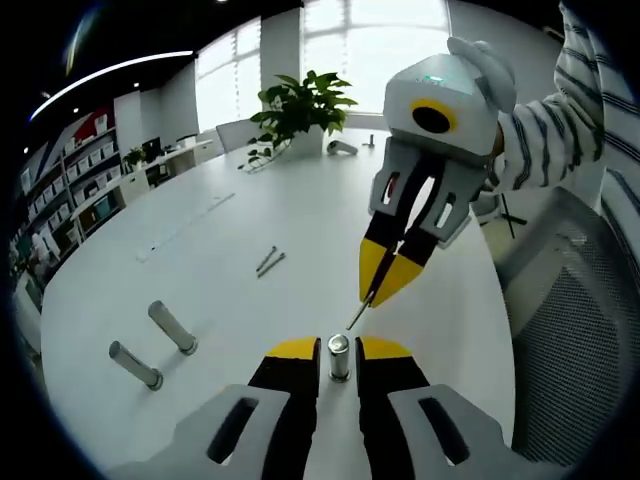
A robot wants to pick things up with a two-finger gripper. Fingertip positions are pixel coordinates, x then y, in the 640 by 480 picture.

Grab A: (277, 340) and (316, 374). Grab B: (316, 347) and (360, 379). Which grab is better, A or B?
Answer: B

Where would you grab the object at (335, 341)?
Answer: [[315, 361], [363, 361]]

